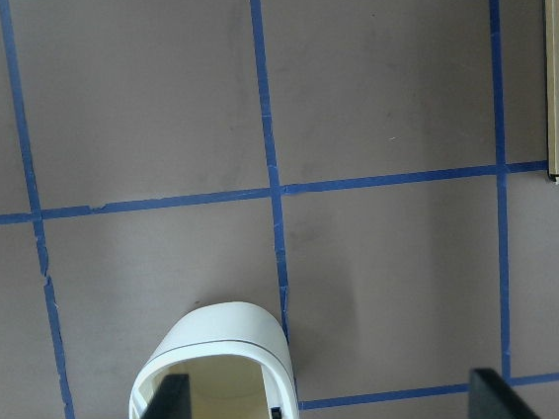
From the look of it, the surface at 554,195 is 467 mm from the camera.
From the look of it, the surface at 507,295 is 481 mm from the camera.
From the look of it, the surface at 96,354 is 487 mm from the camera.
